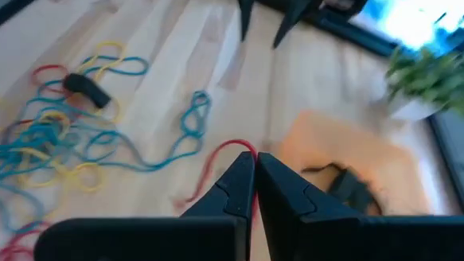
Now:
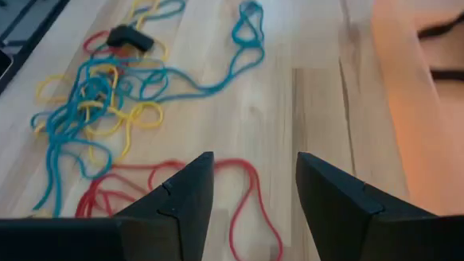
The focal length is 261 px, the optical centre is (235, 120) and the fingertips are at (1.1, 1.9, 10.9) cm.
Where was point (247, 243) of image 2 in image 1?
out of view
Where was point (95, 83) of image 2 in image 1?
[43, 131]
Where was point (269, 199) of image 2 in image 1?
out of view
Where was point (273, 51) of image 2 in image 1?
[208, 146]
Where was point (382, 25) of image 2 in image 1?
[288, 149]
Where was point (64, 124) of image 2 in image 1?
out of view
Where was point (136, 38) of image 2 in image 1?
[94, 93]
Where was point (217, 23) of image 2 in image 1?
[170, 102]
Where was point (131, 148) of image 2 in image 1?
[63, 206]
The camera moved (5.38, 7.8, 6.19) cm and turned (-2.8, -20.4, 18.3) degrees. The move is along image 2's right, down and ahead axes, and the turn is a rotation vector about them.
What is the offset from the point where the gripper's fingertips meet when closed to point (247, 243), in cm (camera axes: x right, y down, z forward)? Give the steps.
Match in image 1: out of view, so can't triangulate
Depth by eye ~ 17.4 cm
Right of the camera = (x - centre x) * depth / focal length = (247 - 235) * 17.4 / 261 = 0.8 cm
Down from the camera = (y - centre y) * depth / focal length = (243 - 120) * 17.4 / 261 = 8.2 cm
Offset = (right, down, depth) - fingertips = (0.8, 8.2, 17.4) - (1.1, 1.9, 10.9) = (-0.3, 6.3, 6.5) cm
Is that point where the fingertips would close? no
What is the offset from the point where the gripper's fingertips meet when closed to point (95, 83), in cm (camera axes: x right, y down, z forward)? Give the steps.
Match in image 1: (43, 131)
Lens distortion: small
Without the rotation = (43, 131) rotated by (2.8, 20.4, -18.3) degrees = (168, 154)
Disparity in x = 168 - 95 = 73 px
Pixels from centre = 168 - 235 = -67 px
Depth = (focal length * move right - pixels from centre * move ahead) / disparity = (261 * 5.38 - (-67) * 6.19) / 73 = (1404.18 - (-414.73)) / 73 = 1818.91 / 73 = 24.9 cm
Right of the camera ~ -13.5 cm
Down from the camera ~ -3.6 cm
Offset = (right, down, depth) - fingertips = (-13.5, -3.6, 24.9) - (1.1, 1.9, 10.9) = (-14.6, -5.5, 14.0) cm
Is that point where the fingertips would close? no
